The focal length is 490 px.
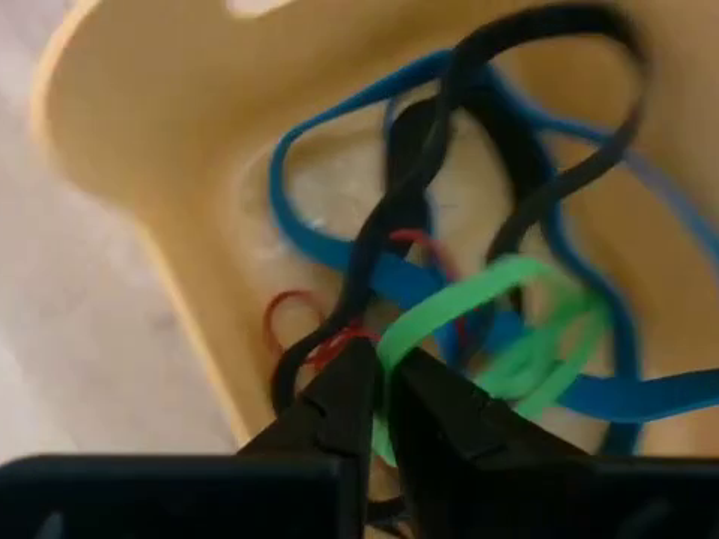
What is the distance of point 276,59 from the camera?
0.434 feet

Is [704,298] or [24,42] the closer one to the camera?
[704,298]

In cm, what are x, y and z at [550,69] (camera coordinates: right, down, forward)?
(5.3, -5.6, 14.0)

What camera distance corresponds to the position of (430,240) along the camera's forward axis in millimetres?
158

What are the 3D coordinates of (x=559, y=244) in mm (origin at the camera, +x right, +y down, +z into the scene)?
(65, -8, 163)

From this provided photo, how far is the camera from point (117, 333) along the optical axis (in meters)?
0.167

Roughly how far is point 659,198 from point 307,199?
0.105 meters

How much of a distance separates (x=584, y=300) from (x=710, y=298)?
0.034 metres

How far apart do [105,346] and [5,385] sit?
3.9 centimetres

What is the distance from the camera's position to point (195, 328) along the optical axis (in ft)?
0.387

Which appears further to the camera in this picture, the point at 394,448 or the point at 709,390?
the point at 709,390

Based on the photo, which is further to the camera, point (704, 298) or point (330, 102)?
point (330, 102)

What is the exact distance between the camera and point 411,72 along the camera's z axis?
0.148 metres

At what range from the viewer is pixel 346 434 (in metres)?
0.063

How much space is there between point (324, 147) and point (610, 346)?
0.383 feet

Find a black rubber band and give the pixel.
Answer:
(551, 30)

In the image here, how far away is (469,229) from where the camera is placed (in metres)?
0.171

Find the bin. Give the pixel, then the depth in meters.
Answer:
(147, 178), 0.123 meters

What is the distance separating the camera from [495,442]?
62 millimetres
